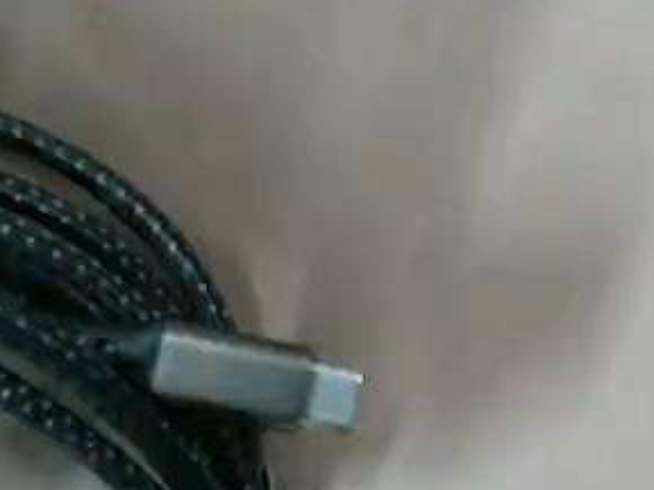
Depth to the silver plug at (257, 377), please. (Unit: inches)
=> 4.5 inches, roughly.
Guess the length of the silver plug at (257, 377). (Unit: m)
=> Looks like 0.028 meters.
